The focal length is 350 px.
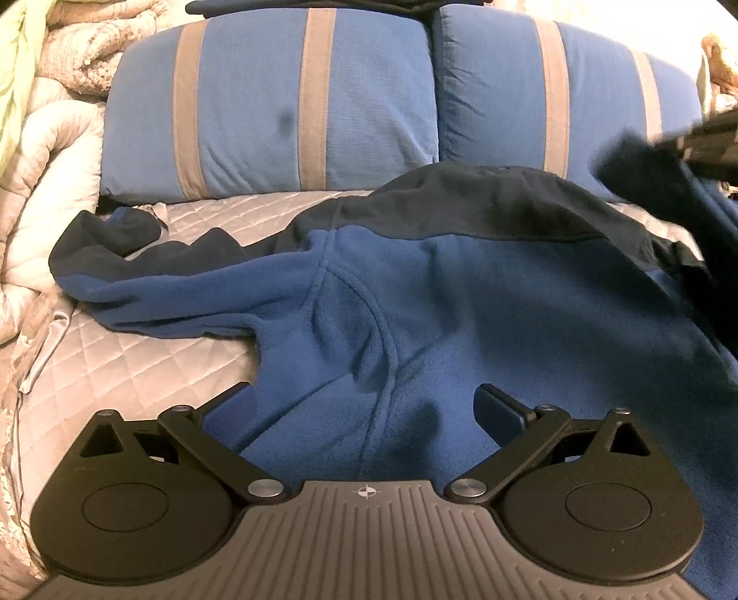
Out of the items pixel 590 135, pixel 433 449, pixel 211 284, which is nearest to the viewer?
pixel 433 449

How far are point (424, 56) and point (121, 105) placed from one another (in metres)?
0.514

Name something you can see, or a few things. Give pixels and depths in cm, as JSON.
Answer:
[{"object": "blue fleece jacket", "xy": [461, 295], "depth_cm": 26.4}, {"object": "quilted bed cover", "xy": [106, 369], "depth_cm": 25.0}]

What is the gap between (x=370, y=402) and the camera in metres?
0.188

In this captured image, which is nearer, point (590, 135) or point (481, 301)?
point (481, 301)

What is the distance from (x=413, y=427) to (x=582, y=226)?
30.7cm

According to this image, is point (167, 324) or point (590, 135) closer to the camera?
point (167, 324)

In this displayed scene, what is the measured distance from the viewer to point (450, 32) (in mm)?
409

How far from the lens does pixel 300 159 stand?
48.3 centimetres

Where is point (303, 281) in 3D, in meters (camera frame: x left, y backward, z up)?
(0.053, -0.273, 0.015)

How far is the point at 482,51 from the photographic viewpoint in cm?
41.0

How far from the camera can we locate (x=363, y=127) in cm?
46.0

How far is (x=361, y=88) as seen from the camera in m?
0.439

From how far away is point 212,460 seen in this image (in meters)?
0.067

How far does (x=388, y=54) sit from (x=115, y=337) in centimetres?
53.0

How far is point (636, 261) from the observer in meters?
0.316

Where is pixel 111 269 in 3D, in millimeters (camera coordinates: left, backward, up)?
(265, -280, 33)

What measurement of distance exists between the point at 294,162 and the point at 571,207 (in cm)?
39.8
